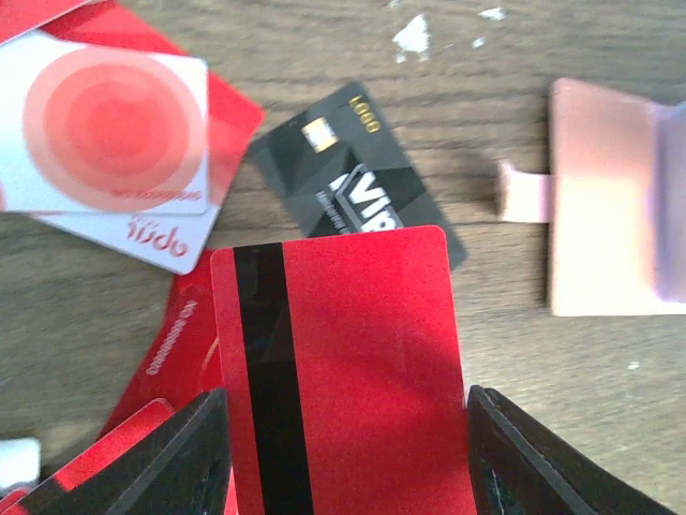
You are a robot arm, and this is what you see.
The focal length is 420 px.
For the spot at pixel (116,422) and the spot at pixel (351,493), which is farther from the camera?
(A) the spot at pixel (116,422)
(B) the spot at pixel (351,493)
(A) the spot at pixel (116,422)

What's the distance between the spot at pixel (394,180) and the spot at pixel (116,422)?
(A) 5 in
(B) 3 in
(A) 5 in

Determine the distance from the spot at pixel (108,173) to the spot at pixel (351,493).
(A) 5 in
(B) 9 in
(A) 5 in

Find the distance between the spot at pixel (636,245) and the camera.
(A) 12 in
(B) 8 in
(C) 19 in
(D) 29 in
(B) 8 in

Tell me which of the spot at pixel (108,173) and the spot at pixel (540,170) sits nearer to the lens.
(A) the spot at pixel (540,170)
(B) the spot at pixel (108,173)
(B) the spot at pixel (108,173)

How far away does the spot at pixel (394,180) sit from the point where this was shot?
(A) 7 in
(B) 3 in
(A) 7 in

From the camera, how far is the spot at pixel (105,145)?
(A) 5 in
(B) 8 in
(A) 5 in

